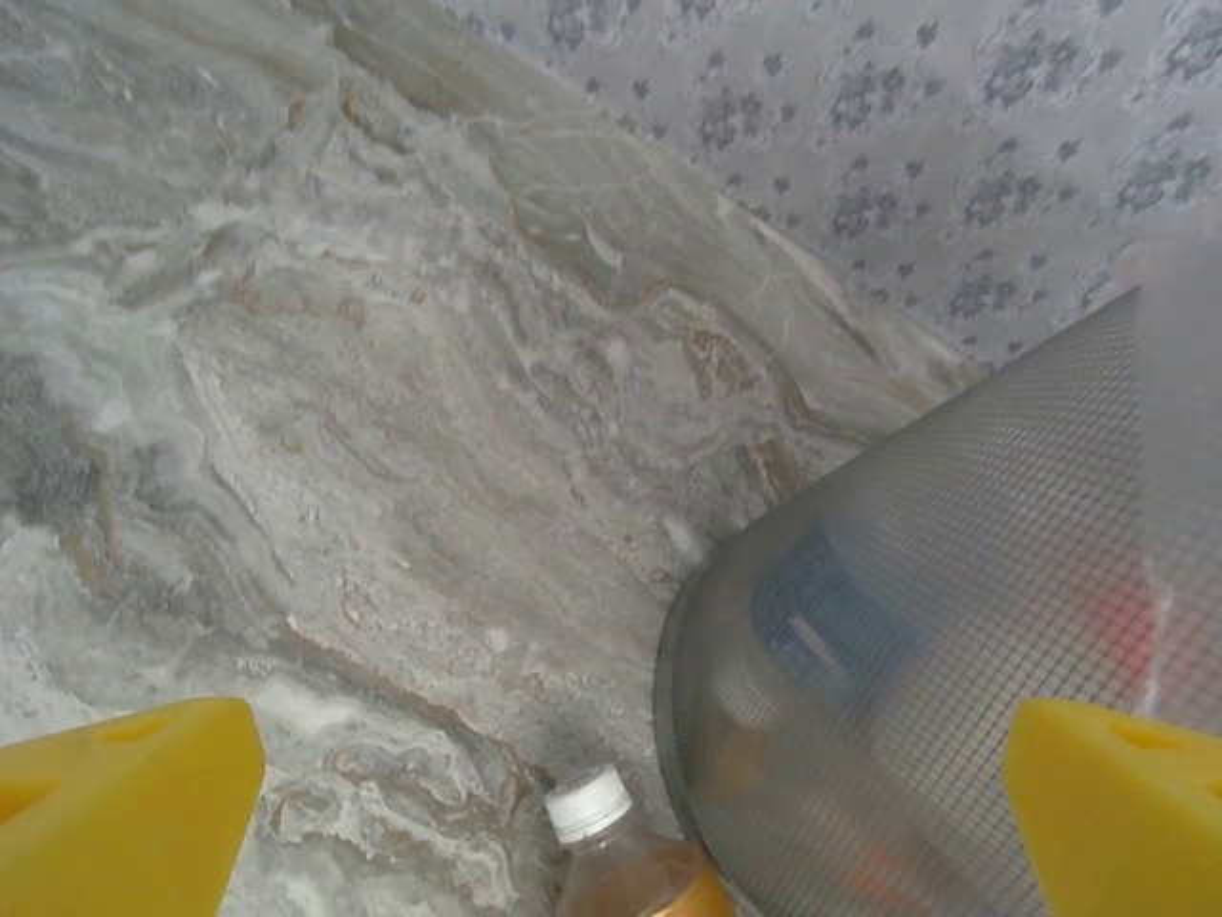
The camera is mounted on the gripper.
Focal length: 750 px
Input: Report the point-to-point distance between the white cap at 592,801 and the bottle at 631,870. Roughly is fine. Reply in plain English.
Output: I'd say 3 centimeters.
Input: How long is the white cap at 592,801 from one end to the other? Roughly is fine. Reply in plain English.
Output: Roughly 3 centimeters at its longest.
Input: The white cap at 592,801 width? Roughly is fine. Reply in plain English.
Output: 2 centimeters
